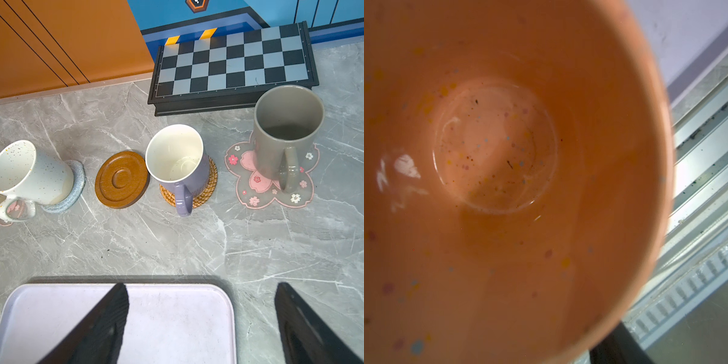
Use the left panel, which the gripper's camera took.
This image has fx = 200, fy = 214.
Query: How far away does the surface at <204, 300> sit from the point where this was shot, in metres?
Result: Approx. 0.295m
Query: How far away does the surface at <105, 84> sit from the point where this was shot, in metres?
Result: Approx. 0.536m
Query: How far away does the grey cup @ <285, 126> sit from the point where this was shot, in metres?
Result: Approx. 0.297m
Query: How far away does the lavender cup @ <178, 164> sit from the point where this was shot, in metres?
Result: Approx. 0.374m
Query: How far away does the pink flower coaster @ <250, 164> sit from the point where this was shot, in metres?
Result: Approx. 0.346m
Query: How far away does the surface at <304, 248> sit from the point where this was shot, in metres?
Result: Approx. 0.280m
